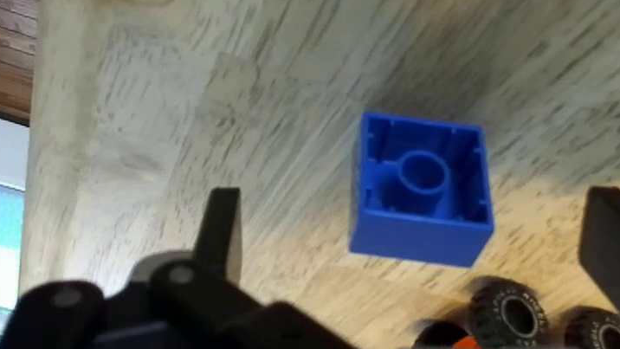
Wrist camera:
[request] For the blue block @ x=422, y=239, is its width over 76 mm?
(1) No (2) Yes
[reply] (1)
